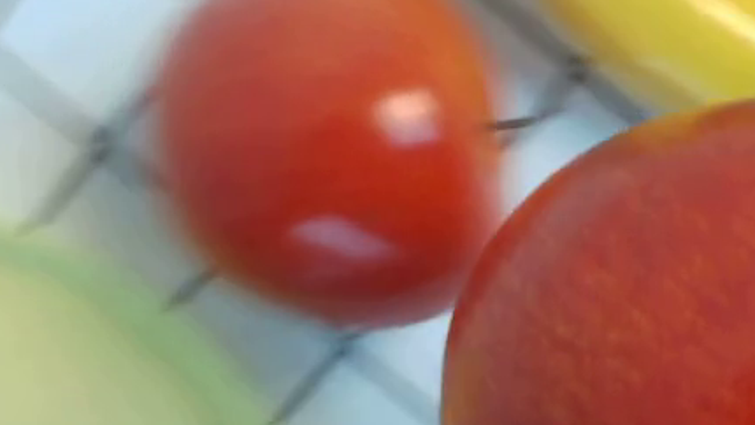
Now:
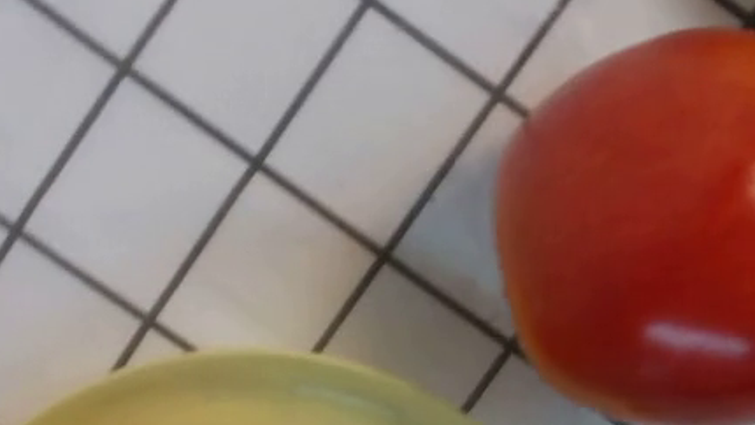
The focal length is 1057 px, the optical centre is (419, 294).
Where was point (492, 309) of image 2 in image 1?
hidden
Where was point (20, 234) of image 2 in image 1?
out of view
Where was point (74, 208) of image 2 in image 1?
out of view
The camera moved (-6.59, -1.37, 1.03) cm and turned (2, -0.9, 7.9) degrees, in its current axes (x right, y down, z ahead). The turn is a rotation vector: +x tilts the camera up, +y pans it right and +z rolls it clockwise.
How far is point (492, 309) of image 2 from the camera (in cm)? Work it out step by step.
Match in image 1: hidden, so can't triangulate
Depth by eye ≈ 27.0 cm
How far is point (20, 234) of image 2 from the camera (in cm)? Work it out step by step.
Match in image 1: out of view, so can't triangulate
Depth by eye ≈ 28.3 cm
